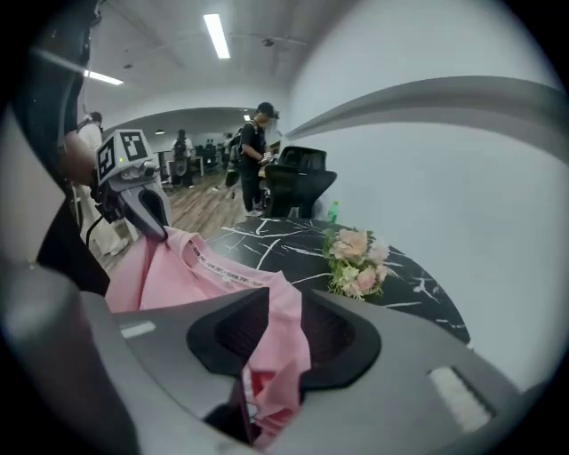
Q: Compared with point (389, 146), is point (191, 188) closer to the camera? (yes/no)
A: No.
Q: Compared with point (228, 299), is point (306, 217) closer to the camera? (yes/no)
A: No.
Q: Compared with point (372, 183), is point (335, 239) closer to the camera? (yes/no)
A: Yes.
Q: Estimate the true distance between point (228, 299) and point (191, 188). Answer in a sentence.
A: I'd say 4012 mm.
